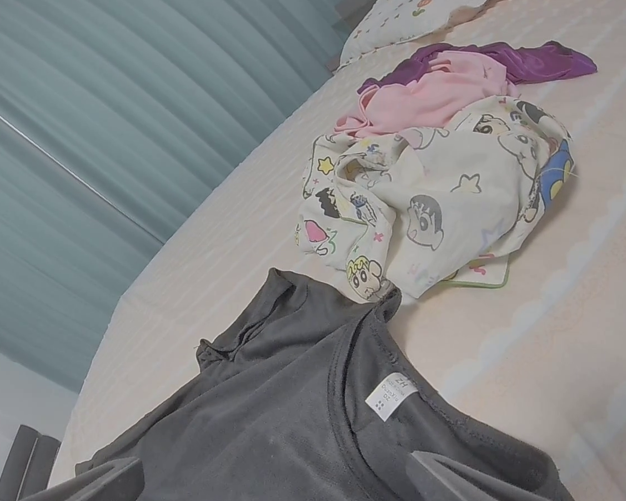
* **lens-to-point at 258,323 distance:** 30.0 cm
* **distance from camera to the point at 129,355:** 57.3 cm
* **camera proximity the point at 157,93 vs the point at 216,410:** The point at 216,410
* **camera-to-point at 149,287 distance:** 90.0 cm
* **the point at 80,356 to the point at 376,312 depth separation:** 146.5 cm
